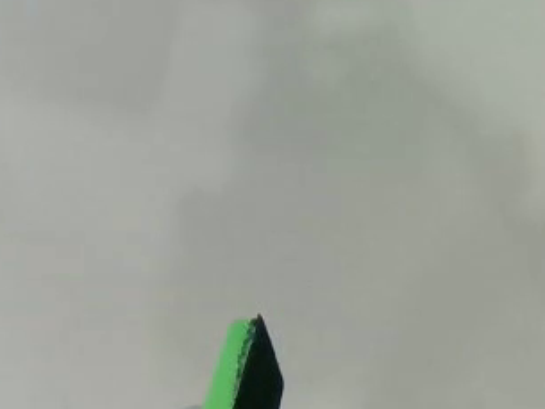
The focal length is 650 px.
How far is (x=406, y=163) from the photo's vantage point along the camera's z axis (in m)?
0.289

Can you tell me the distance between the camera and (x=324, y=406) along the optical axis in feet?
1.099

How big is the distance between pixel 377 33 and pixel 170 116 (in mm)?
100

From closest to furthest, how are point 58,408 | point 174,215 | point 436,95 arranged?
point 436,95
point 174,215
point 58,408

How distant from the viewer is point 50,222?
31.1 cm

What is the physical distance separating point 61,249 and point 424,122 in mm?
187

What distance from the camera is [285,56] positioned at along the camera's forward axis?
277 mm

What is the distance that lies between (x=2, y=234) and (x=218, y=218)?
11.5 cm

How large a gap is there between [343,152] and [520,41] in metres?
0.094

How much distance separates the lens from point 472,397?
0.329 meters

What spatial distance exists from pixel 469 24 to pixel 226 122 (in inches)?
4.58

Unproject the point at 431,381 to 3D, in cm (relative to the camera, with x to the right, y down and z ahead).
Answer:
(8.2, 9.4, 32.6)

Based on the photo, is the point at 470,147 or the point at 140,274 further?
the point at 140,274

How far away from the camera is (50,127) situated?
295 millimetres

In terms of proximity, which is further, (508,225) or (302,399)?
(302,399)

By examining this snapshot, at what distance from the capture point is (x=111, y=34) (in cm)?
27.9

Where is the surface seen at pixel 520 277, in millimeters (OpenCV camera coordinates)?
(122, 38, 304)

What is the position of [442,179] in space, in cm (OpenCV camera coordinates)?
(7.8, -1.1, 29.0)

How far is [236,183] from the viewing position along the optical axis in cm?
29.7

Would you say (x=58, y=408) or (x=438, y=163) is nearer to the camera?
(x=438, y=163)

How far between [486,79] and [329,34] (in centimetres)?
7.3

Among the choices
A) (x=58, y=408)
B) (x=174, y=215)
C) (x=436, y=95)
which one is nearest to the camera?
(x=436, y=95)

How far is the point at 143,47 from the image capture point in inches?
11.01
